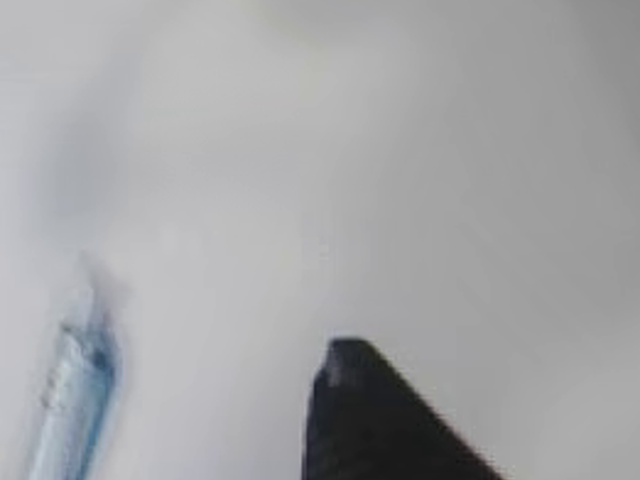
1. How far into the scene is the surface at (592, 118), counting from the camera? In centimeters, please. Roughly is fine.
around 28 cm
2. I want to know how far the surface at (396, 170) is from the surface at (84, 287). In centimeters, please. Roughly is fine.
around 8 cm
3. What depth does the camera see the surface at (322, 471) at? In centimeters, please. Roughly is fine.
around 11 cm
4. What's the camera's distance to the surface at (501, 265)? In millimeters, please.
around 280 mm
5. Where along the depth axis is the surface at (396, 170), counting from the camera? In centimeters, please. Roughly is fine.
around 28 cm
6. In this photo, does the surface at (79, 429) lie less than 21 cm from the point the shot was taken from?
nope
